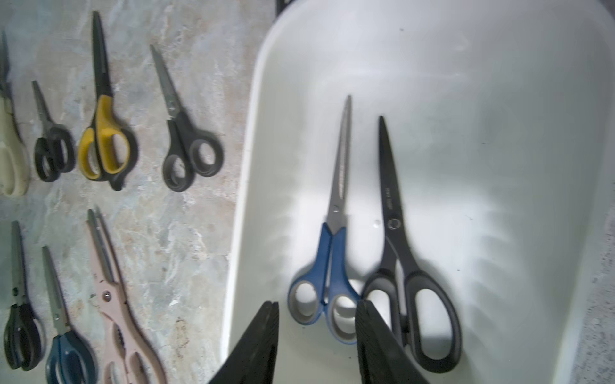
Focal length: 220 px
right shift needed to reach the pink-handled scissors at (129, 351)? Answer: No
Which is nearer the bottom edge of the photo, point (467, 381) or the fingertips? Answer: Point (467, 381)
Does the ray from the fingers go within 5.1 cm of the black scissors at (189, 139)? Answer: No
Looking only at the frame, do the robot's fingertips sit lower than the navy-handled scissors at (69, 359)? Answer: No
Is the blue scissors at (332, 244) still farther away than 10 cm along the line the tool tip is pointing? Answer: No
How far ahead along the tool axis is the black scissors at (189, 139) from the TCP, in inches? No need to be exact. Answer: 6
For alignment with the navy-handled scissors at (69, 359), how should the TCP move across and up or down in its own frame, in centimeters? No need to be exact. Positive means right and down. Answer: (-28, 19)
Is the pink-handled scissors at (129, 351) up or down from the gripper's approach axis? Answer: down
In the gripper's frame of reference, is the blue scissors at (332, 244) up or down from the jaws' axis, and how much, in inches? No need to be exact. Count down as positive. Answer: 1
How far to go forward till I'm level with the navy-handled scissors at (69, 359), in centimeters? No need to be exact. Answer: 8
